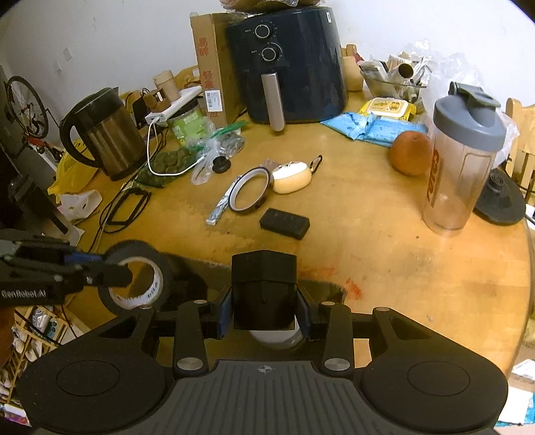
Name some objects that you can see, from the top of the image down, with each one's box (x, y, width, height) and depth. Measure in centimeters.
1. black air fryer: [226, 7, 121, 124]; 44.4 cm
2. brown cardboard box: [190, 13, 55, 115]; 56.7 cm
3. stainless steel kettle: [60, 88, 86, 93]; 52.7 cm
4. green plastic container: [168, 99, 40, 46]; 57.2 cm
5. blue wipes packet: [321, 112, 106, 35]; 42.4 cm
6. orange fruit: [389, 131, 44, 45]; 34.0 cm
7. tape roll: [228, 166, 46, 48]; 43.8 cm

